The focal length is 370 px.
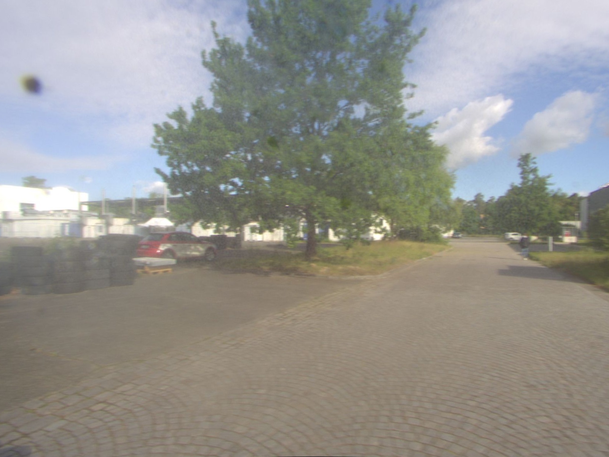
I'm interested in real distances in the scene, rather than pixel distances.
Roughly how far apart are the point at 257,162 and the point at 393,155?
5053mm

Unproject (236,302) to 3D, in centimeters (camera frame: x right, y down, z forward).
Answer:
(-147, 154, 812)

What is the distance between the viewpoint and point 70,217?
3141 inches

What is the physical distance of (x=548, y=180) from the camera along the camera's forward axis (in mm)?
57421

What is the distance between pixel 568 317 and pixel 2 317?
9.89 m

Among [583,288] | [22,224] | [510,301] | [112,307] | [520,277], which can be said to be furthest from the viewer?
[22,224]

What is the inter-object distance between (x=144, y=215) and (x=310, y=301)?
7152cm

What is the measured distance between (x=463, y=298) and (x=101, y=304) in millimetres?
7974

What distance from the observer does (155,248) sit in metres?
16.5

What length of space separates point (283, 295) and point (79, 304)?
14.1 feet

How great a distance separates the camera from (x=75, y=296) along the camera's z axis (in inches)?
338

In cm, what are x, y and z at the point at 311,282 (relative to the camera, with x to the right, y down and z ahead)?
(22, 163, 1177)

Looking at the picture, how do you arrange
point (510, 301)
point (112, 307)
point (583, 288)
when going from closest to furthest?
1. point (112, 307)
2. point (510, 301)
3. point (583, 288)

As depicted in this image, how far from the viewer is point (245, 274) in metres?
13.6

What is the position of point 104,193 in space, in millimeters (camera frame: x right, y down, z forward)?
(-37954, -6403, 72166)

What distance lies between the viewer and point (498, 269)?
15559 mm

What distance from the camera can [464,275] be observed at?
538 inches

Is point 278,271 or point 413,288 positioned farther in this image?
point 278,271

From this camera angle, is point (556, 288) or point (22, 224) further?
point (22, 224)

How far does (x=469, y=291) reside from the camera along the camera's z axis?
388 inches

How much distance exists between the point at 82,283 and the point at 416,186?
25838 mm

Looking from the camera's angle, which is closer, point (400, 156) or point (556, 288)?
point (556, 288)

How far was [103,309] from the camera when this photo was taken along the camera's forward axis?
284 inches
